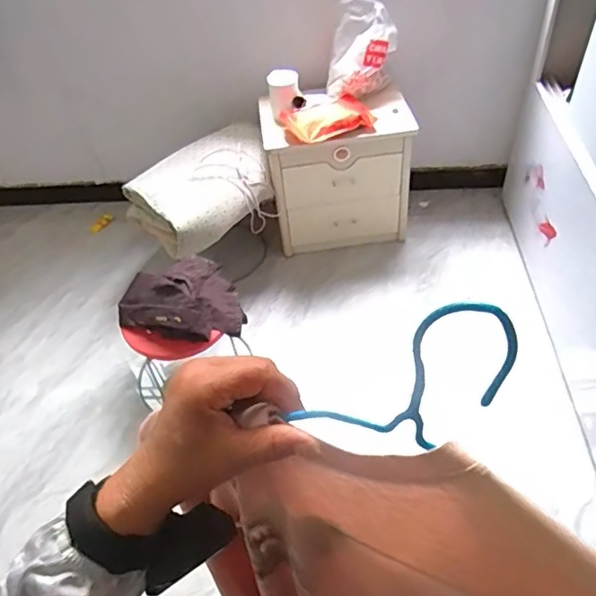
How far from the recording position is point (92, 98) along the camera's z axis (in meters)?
2.16

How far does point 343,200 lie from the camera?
1.78m

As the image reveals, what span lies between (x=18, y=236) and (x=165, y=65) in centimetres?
85.7

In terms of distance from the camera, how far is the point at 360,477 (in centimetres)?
33.9

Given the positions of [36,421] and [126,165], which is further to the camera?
[126,165]

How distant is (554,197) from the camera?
62.57 inches

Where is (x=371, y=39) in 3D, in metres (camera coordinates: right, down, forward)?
(0.202, -0.714, 1.540)

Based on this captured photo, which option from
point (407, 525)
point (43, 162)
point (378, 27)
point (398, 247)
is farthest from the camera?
point (43, 162)

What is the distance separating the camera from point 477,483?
0.30 metres

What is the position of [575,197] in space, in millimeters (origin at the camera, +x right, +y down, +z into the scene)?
(759, -276, 1520)

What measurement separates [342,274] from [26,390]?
1057 millimetres

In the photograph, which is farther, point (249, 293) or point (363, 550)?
point (249, 293)

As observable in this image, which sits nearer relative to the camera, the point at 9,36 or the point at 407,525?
the point at 407,525

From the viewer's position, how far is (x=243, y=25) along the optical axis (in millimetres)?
1839

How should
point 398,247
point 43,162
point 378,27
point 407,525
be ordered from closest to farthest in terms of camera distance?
point 407,525
point 378,27
point 398,247
point 43,162

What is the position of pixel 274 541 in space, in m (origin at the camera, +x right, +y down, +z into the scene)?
(-0.020, 0.200, 0.457)

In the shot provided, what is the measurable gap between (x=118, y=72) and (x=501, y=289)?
1.57 m

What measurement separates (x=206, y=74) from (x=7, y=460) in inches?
58.08

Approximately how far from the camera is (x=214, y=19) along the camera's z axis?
1827 mm

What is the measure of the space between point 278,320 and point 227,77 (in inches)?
37.67

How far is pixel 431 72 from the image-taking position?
6.136 feet

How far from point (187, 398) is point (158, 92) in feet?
6.86

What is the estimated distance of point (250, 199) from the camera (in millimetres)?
1680
